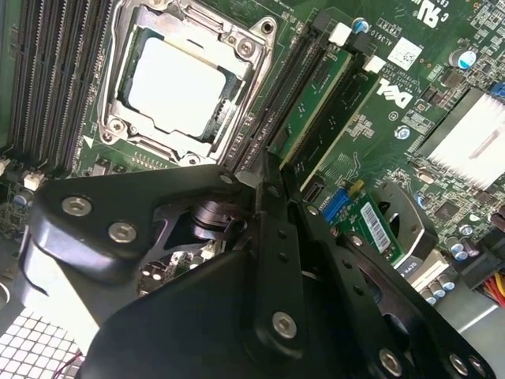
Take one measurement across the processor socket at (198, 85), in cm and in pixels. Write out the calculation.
Real size ≈ 7.7 cm
Edges: (109, 66), (254, 97)
Apparent size = √((254 − 109)² + (97 − 66)²) = 148 px
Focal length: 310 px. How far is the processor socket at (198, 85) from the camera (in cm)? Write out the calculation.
Depth = focal length × real size / apparent size = 310 × 7.7 / 148 = 16.1 cm
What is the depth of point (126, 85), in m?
0.164
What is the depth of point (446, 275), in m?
0.225
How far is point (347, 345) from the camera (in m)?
0.071
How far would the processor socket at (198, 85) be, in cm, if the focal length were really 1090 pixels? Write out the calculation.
Depth = focal length × real size / apparent size = 1090 × 7.7 / 148 = 56.7 cm
